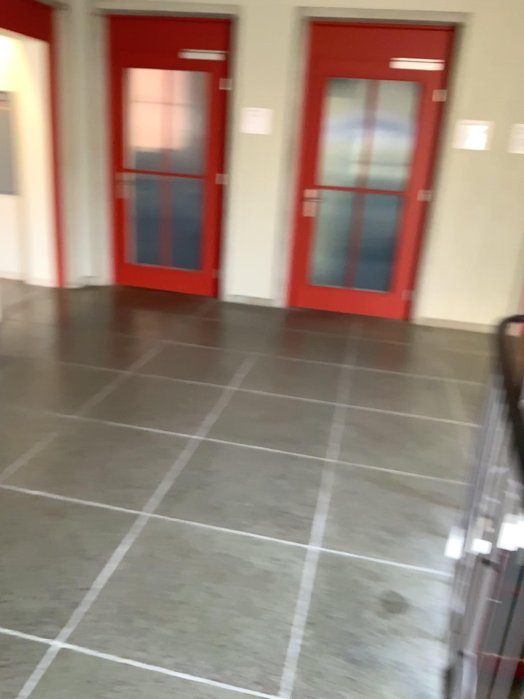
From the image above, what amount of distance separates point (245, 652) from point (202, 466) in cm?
106

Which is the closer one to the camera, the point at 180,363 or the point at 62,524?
the point at 62,524

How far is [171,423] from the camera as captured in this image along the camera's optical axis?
10.3 feet

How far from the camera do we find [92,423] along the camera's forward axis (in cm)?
306

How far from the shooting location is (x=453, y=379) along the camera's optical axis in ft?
13.2

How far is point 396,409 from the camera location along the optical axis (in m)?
3.51

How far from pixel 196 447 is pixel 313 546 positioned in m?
0.87

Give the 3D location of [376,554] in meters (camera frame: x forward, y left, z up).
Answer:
(2.24, -0.43, -0.79)

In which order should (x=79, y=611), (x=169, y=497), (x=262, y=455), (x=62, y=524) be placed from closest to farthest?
(x=79, y=611) < (x=62, y=524) < (x=169, y=497) < (x=262, y=455)

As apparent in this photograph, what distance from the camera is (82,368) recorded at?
374 cm

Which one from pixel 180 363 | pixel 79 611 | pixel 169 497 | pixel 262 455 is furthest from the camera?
pixel 180 363

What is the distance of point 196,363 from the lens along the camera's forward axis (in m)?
3.95

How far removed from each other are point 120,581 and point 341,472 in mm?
1182

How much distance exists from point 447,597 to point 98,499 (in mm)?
1400

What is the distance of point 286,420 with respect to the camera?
10.7 feet

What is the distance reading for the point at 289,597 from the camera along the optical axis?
2.00 meters

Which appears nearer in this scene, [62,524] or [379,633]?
[379,633]

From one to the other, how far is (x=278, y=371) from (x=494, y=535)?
244 cm

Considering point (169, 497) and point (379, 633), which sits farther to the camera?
point (169, 497)

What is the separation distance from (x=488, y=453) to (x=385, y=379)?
1872mm

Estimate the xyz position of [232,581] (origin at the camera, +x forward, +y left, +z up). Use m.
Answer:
(2.05, 0.11, -0.82)

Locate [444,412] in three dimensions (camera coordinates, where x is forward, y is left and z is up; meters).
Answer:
(3.52, -1.09, -0.39)

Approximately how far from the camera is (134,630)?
1.81m
